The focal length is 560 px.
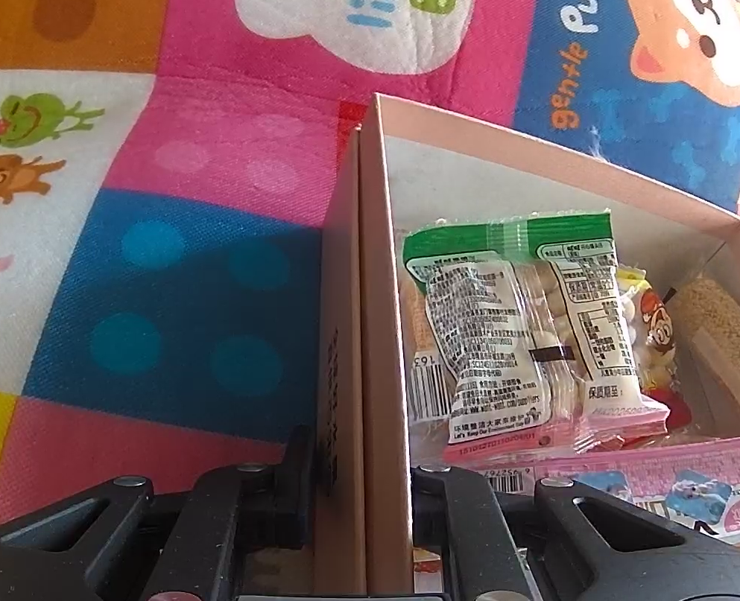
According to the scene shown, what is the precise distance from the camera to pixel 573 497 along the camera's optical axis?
0.282ft

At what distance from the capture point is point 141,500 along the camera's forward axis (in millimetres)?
81

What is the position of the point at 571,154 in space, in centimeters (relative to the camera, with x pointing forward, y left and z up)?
(20.1, -7.8, 5.6)

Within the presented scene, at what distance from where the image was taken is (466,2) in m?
0.28

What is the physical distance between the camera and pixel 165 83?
262mm

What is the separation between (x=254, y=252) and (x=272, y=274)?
1.2 centimetres

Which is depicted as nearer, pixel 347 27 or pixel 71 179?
pixel 71 179

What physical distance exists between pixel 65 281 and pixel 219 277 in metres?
0.06

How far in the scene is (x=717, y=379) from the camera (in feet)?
0.68

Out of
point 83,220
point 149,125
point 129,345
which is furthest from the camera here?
point 149,125

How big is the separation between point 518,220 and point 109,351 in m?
0.14

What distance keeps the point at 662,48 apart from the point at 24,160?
372mm

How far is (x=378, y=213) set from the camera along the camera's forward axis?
13.8 centimetres

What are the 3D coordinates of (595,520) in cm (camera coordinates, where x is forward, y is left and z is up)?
(8.1, -3.7, -3.6)

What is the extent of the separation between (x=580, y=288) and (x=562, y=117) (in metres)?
0.18

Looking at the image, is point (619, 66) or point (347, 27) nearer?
point (347, 27)

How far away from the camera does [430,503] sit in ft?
0.30

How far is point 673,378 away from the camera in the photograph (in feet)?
0.72

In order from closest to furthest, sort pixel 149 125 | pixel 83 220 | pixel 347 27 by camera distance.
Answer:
pixel 83 220 → pixel 149 125 → pixel 347 27

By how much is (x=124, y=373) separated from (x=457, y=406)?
0.335 feet

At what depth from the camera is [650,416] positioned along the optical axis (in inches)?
5.80

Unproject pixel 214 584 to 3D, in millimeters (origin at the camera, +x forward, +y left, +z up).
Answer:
(62, 19, -36)
